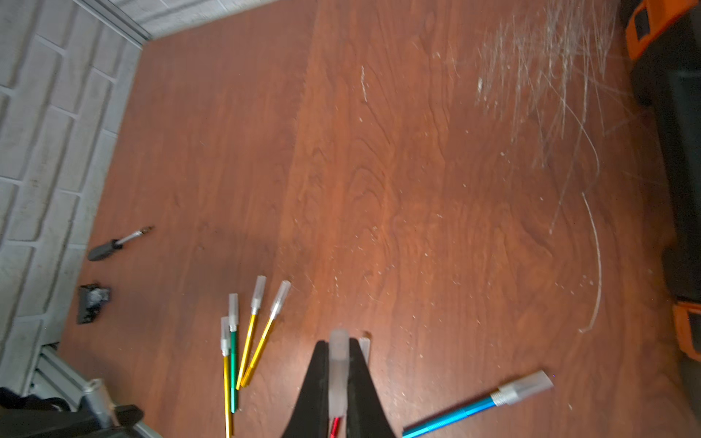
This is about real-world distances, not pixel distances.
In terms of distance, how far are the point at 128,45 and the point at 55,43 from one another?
14.4 centimetres

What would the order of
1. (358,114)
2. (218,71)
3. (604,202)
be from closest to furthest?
(604,202) → (358,114) → (218,71)

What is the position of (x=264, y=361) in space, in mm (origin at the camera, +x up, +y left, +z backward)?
(-180, 98, -324)

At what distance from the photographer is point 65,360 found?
0.505 meters

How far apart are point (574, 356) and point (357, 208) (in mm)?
238

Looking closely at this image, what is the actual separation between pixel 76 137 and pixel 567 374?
0.920 meters

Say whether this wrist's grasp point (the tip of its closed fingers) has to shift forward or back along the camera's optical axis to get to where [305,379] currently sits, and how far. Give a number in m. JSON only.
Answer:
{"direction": "back", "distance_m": 0.026}

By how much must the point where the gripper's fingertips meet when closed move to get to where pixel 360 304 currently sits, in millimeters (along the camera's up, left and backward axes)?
(-48, -25, -194)

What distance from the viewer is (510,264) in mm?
240

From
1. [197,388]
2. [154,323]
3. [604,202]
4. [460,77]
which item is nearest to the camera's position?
[604,202]

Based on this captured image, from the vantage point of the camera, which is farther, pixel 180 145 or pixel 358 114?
pixel 180 145

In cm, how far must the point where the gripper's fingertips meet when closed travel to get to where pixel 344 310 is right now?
20.8

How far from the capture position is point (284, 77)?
1.322 ft

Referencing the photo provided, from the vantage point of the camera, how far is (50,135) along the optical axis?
1.733ft

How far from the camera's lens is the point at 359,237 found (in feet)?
1.001

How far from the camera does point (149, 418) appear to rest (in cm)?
38.7

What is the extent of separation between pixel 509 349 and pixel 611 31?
0.992 ft

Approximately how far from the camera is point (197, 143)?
462mm

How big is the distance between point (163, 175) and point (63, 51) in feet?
1.194

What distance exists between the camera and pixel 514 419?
0.219 meters

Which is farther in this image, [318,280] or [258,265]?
[258,265]

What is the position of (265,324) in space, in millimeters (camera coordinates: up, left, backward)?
(-139, 98, -334)

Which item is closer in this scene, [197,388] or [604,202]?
[604,202]

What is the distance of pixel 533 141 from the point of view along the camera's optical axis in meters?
0.249

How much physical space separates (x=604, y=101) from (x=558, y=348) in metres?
0.218

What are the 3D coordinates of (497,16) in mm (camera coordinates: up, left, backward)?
(216, -186, -286)

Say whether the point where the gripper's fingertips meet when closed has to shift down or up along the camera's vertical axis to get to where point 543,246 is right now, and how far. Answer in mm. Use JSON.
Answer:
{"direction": "up", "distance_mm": 23}
